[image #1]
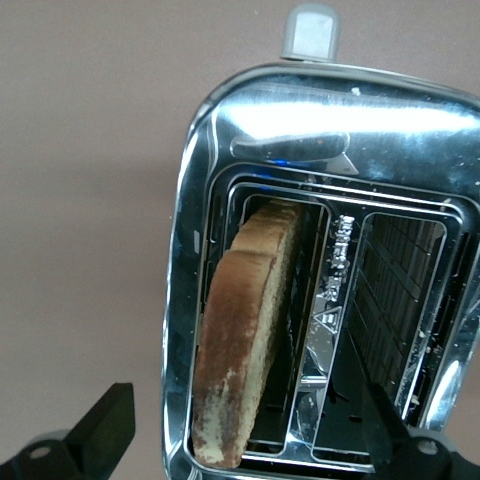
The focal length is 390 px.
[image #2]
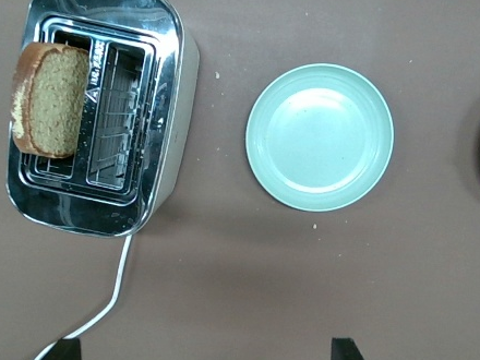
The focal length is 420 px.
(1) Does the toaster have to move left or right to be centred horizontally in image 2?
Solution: Right
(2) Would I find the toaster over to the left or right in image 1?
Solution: Right
